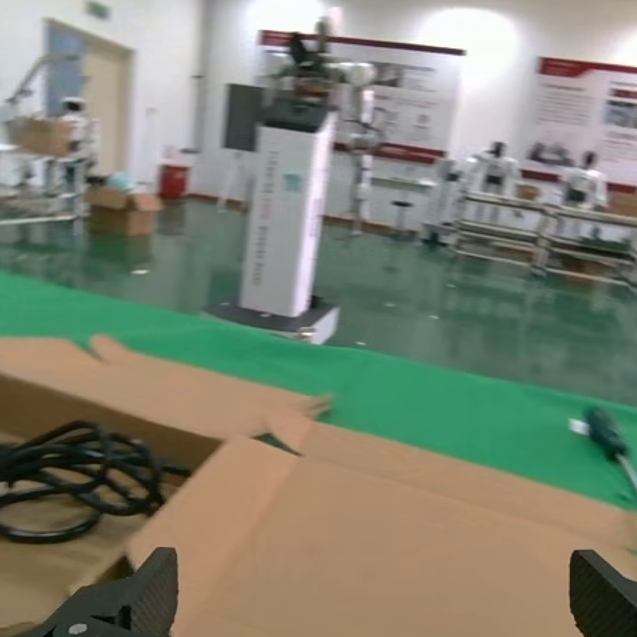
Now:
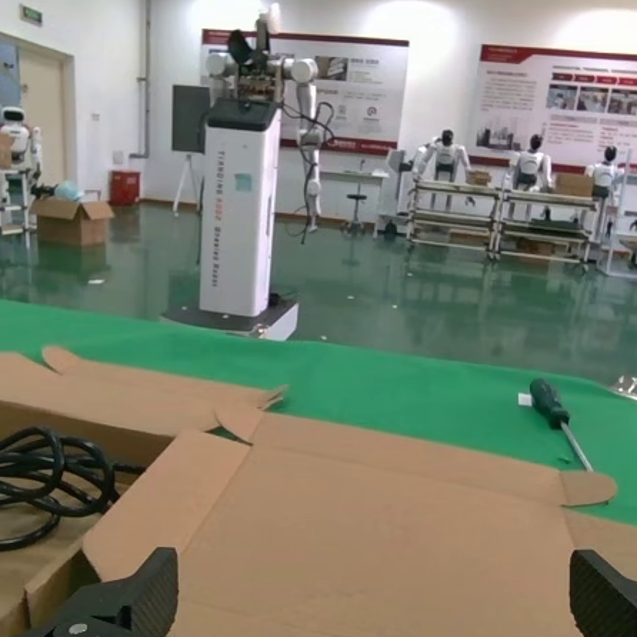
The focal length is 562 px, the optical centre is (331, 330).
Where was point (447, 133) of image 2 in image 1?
[498, 145]
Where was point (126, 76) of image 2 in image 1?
[183, 73]
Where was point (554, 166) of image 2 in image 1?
[608, 184]
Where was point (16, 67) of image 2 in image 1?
[80, 59]
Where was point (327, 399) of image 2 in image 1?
[373, 410]
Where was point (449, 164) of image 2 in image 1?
[498, 177]
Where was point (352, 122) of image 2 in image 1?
[402, 128]
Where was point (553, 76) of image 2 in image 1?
[612, 92]
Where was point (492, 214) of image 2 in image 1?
[538, 230]
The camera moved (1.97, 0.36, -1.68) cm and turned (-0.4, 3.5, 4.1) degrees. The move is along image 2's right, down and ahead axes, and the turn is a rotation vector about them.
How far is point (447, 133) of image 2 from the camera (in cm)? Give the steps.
Match in image 1: (498, 145)
Lens distortion: small
Without the rotation = (498, 145) rotated by (0.4, -3.5, -4.1) degrees = (448, 133)
Disparity in x = 448 - 447 = 1 px, too small to triangulate
Estimated depth ≈ 625.7 cm
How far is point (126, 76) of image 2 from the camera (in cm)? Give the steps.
Match in image 1: (183, 73)
Lens distortion: small
Without the rotation = (183, 73) rotated by (0.4, -3.5, -4.1) degrees = (126, 76)
Disparity in x = 126 - 126 = 0 px, too small to triangulate
Estimated depth ≈ 682.2 cm
